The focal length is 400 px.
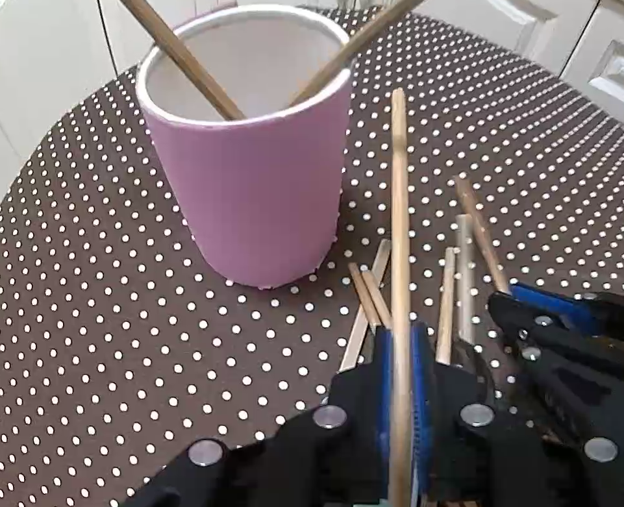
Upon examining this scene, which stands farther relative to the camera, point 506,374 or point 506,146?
point 506,146

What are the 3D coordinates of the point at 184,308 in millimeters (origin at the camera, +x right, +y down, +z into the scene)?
(-67, 28, 200)

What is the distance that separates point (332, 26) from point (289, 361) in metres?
0.148

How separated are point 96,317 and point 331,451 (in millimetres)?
172

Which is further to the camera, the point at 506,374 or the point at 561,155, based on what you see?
the point at 561,155

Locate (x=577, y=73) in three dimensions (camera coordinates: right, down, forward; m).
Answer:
(0.453, -0.321, 0.537)

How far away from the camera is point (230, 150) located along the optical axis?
121mm

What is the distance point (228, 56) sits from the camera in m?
0.160

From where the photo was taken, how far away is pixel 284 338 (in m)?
0.193

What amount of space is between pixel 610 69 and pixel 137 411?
0.779 m

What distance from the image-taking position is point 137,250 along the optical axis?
0.216 meters

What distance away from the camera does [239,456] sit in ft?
0.250

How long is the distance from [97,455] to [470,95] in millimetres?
356

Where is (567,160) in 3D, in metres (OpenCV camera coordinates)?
(0.196, -0.073, 0.258)

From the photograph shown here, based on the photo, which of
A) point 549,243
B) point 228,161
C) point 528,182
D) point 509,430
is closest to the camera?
point 509,430

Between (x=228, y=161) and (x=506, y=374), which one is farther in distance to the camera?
(x=506, y=374)

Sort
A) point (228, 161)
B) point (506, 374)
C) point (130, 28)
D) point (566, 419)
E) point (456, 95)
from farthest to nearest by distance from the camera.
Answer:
point (130, 28) > point (456, 95) > point (506, 374) > point (228, 161) > point (566, 419)

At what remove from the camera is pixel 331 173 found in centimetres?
16.4

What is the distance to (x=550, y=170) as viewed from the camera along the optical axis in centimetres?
25.1

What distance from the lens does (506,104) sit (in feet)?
0.946

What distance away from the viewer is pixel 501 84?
12.00 inches

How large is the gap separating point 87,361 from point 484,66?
384mm

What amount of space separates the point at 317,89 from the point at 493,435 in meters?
0.123
